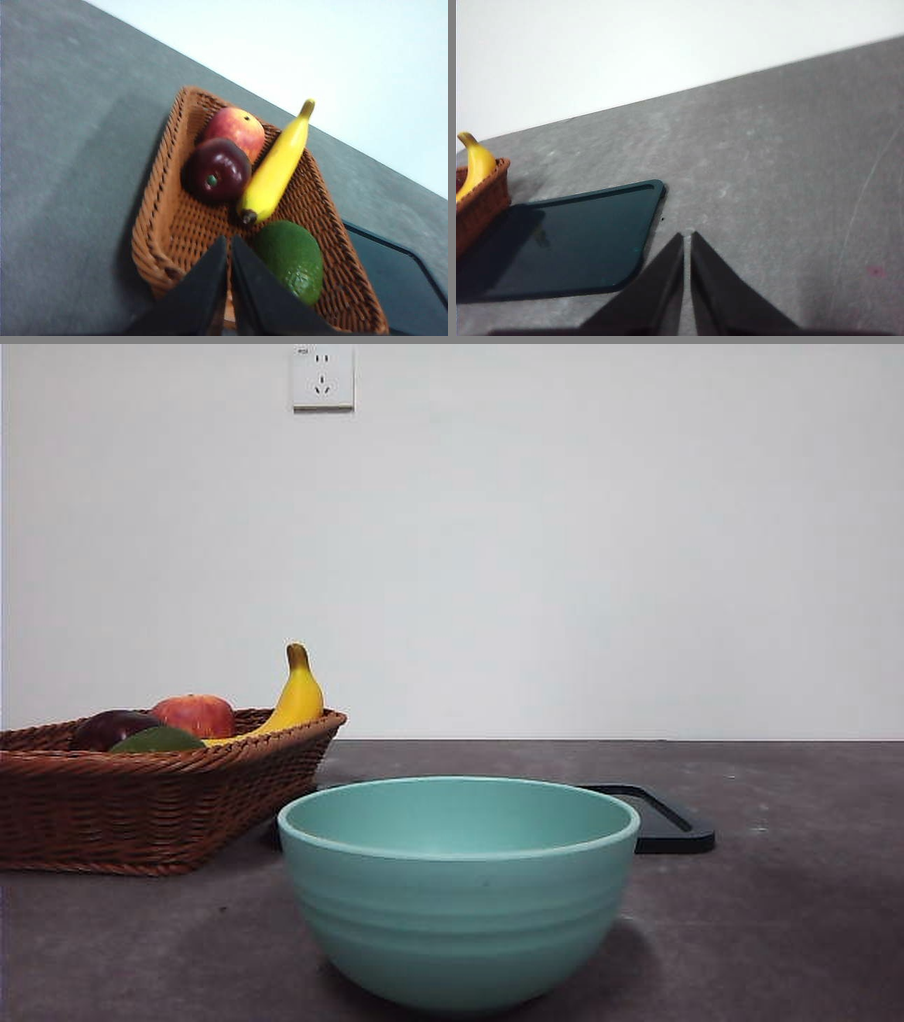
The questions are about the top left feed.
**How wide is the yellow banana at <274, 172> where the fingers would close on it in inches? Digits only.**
1.5

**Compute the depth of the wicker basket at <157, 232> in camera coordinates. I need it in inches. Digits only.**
7.5

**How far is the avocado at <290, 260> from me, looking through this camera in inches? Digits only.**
9.5

